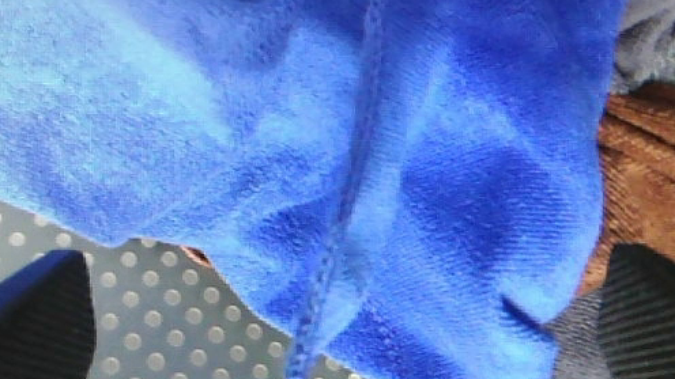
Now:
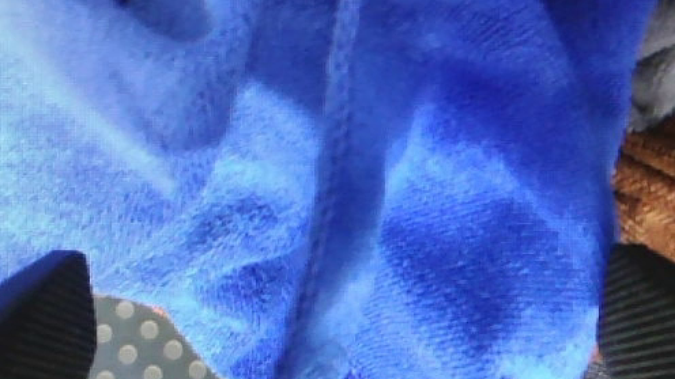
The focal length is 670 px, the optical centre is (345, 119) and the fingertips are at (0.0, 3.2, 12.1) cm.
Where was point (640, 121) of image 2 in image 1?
[622, 85]
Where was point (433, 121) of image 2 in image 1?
[446, 81]
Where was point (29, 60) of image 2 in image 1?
[113, 23]
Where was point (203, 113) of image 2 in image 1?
[261, 63]
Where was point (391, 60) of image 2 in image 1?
[412, 24]
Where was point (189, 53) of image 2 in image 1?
[255, 11]
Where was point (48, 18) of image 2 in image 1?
out of view
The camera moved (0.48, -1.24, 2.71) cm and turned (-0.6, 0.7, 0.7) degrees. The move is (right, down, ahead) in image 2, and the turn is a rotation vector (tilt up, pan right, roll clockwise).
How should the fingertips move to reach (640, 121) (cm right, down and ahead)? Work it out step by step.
In image 1: (622, 85)
Lens distortion: small
Without the rotation = (622, 85) rotated by (0.6, -0.7, -0.7) degrees = (612, 75)
Parallax in y = 75 - 121 = -46 px
Pixels from centre = 75 - 119 = -44 px
Depth = (focal length · move down - pixels from centre · move ahead) / parallax = (670 · (-1.24) - (-44) · 2.71) / (-46) = (-830.8 - (-119.24)) / (-46) = -711.56 / (-46) = 15.5 cm
Right of the camera = (x - centre x) · depth / focal length = (640 - 345) · 15.5 / 670 = 6.8 cm
Down from the camera = (y - centre y) · depth / focal length = (121 - 119) · 15.5 / 670 = 0.0 cm
Offset = (right, down, depth) - fingertips = (6.8, 0.0, 15.5) - (0.0, 3.2, 12.1) = (6.8, -3.2, 3.4) cm
Between the fingers? no
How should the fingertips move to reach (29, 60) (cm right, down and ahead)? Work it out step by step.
In image 1: (113, 23)
Lens distortion: small
Without the rotation = (113, 23) rotated by (0.6, -0.7, -0.7) degrees = (102, 18)
Parallax in x = 102 - 29 = 73 px
Pixels from centre = 102 - 345 = -243 px
Depth = (focal length · move right - pixels from centre · move ahead) / parallax = (670 · 0.48 - (-243) · 2.71) / 73 = (321.6 - (-658.53)) / 73 = 980.13 / 73 = 13.4 cm
Right of the camera = (x - centre x) · depth / focal length = (29 - 345) · 13.4 / 670 = -6.3 cm
Down from the camera = (y - centre y) · depth / focal length = (60 - 119) · 13.4 / 670 = -1.2 cm
Offset = (right, down, depth) - fingertips = (-6.3, -1.2, 13.4) - (0.0, 3.2, 12.1) = (-6.3, -4.4, 1.3) cm
Between the fingers? no
